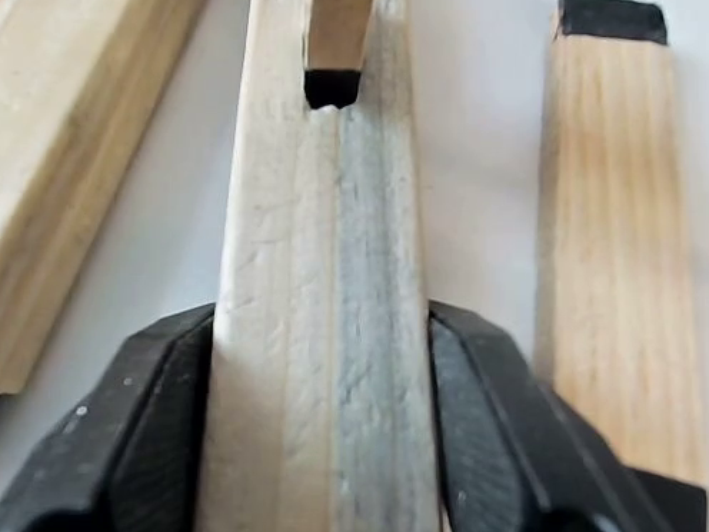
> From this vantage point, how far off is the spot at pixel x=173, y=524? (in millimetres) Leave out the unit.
63
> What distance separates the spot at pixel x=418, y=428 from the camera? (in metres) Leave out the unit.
0.073
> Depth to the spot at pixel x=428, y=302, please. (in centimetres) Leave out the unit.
8.4
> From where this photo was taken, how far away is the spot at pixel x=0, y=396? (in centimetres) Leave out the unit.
9.0
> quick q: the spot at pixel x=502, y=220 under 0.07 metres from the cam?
no
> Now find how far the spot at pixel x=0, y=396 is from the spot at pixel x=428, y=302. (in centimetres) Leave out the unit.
9.4
